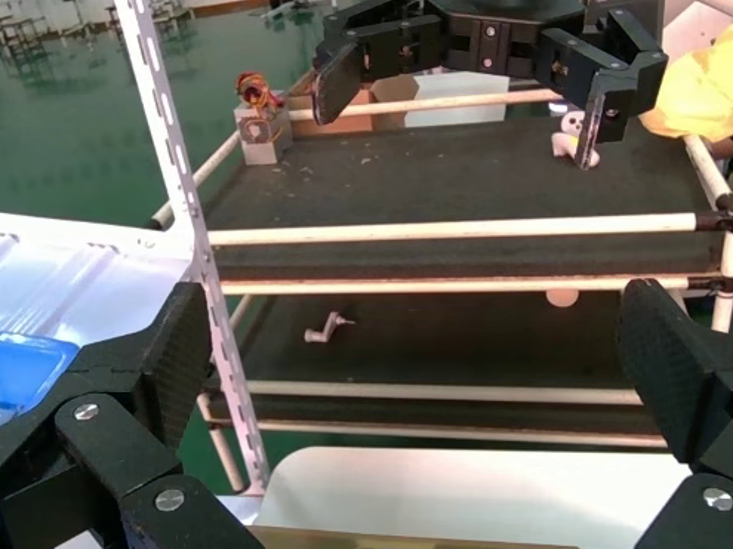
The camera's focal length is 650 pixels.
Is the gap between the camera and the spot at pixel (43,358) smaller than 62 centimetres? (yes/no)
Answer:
Yes
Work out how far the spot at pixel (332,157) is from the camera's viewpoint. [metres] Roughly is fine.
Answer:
About 1.53 metres
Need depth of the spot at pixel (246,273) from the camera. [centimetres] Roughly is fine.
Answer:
About 123 centimetres
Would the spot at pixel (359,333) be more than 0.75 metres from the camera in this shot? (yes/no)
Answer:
Yes
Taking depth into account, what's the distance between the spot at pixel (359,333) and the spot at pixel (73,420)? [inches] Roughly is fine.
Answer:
About 57 inches
